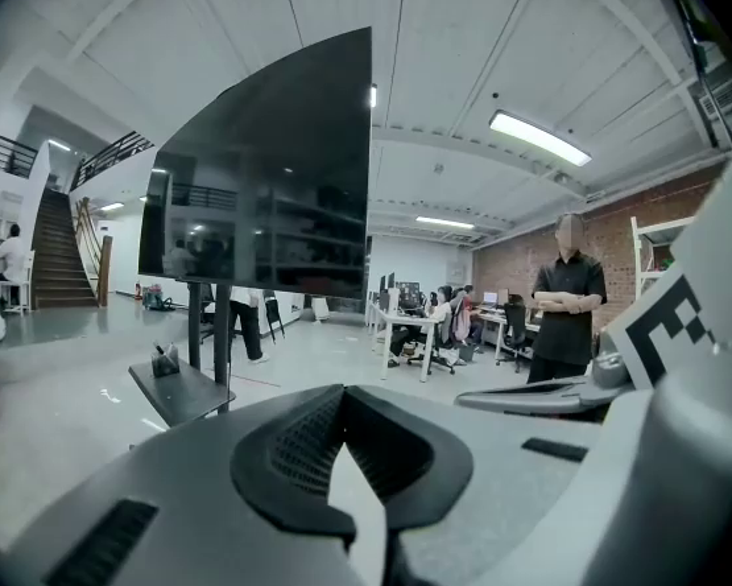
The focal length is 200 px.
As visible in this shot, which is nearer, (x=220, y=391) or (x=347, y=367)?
(x=220, y=391)

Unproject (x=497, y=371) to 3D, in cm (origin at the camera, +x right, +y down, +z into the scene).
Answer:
(210.5, 122.9, 278.9)

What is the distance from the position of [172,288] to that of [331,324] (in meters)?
3.94

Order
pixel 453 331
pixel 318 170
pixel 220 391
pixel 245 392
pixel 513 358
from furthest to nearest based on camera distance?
pixel 513 358
pixel 453 331
pixel 245 392
pixel 220 391
pixel 318 170

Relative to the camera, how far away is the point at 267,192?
14.92 inches

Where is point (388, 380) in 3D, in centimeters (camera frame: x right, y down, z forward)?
(27.9, 104.4, 227.0)

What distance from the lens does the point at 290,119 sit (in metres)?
0.35

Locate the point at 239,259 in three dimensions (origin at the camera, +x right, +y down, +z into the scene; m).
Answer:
(-0.300, -0.081, 0.415)

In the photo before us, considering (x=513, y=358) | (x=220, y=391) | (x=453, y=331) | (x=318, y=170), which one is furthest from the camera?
(x=513, y=358)

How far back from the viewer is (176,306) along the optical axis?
2.86m

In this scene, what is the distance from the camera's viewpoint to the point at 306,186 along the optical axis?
0.35 meters

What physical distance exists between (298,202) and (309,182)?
0.04m

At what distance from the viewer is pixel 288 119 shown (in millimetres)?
353

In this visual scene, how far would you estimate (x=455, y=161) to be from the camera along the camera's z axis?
2.39m

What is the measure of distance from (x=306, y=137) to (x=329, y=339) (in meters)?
3.72

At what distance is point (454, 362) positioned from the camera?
2.96 metres

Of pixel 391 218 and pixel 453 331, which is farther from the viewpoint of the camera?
pixel 391 218

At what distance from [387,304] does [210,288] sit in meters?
2.99

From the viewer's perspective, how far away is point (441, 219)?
147.56 inches

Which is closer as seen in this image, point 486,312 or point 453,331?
point 453,331

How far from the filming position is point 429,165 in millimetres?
2575

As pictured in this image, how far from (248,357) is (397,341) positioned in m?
2.01

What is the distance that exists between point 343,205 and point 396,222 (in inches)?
176.89
